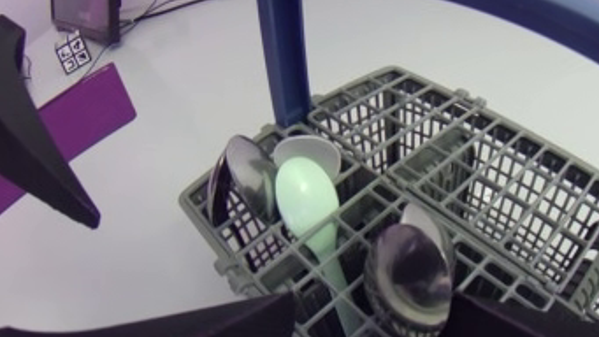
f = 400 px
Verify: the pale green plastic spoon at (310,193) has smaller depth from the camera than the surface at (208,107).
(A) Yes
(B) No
(A)
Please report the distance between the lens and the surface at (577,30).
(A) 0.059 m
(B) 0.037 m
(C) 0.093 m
(A)
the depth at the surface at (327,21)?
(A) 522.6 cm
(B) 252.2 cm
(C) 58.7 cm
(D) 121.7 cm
(C)
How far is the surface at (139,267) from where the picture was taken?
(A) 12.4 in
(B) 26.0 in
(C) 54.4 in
(A)
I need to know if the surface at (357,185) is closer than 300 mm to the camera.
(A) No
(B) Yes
(B)
